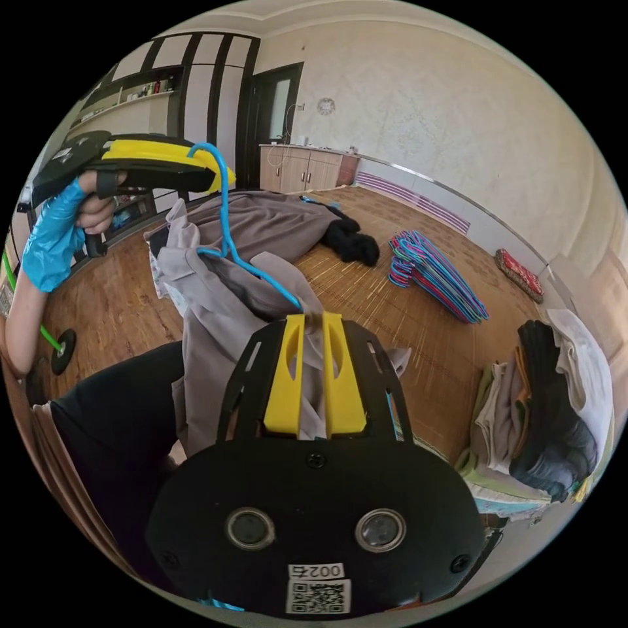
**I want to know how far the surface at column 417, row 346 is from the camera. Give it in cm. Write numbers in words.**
Forty-two centimetres

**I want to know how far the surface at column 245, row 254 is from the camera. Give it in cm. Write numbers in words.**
Forty-six centimetres

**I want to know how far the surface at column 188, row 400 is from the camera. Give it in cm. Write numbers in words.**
Twenty-three centimetres

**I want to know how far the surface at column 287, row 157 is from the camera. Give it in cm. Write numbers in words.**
One hundred seventy-two centimetres

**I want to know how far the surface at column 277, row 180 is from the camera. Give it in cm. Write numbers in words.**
Two hundred one centimetres

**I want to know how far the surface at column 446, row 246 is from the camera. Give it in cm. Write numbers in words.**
One hundred four centimetres

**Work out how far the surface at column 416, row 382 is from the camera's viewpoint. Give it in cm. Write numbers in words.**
Thirty-five centimetres

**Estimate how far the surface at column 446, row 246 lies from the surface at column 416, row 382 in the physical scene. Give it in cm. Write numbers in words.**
One hundred sixteen centimetres

